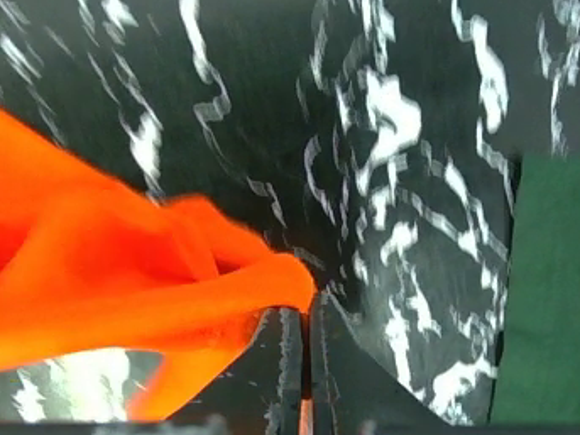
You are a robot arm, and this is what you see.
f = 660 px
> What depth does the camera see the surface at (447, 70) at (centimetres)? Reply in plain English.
As far as I can tell, the surface at (447, 70) is 33.5 cm from the camera.
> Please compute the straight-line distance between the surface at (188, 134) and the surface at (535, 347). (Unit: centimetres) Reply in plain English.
The distance separating the surface at (188, 134) and the surface at (535, 347) is roughly 20.4 cm.
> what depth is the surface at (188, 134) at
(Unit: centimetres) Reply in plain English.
The camera's distance to the surface at (188, 134) comes out to 33.8 cm.
